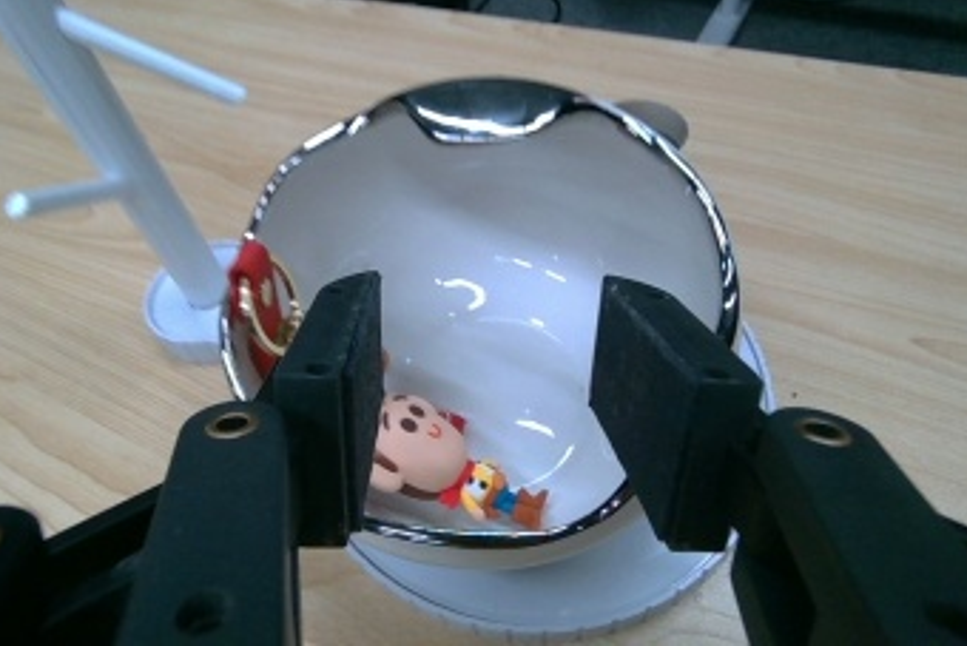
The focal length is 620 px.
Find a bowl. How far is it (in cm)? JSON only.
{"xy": [493, 189], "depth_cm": 20.3}
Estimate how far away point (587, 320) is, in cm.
20.6
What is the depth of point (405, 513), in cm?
16.4
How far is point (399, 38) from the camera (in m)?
0.397
